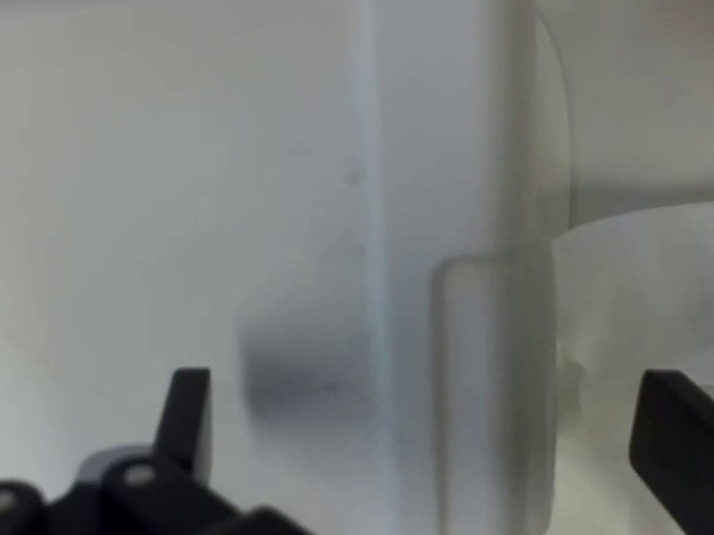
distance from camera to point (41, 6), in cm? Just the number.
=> 14.5
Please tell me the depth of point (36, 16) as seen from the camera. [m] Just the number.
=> 0.146
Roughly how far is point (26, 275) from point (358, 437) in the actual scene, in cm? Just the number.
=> 8.0
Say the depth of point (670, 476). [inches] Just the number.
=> 6.0
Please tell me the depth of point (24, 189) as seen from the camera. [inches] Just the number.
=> 6.3
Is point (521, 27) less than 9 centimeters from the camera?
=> No
